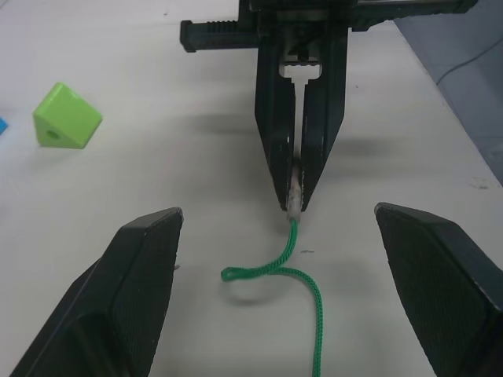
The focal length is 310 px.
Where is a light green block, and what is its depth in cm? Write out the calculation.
Location: (66, 118)
Endpoints: (45, 146), (82, 99)
Span in pixels = sqrt((82 - 45)^2 + (146 - 99)^2) = 60 px
Real span ≈ 3.9 cm
Distance from the camera = focal length * real span / span in pixels = 310 * 3.9 / 60 = 20.1 cm
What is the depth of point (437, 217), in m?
0.079
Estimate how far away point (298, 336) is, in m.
0.121
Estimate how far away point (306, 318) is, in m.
0.124
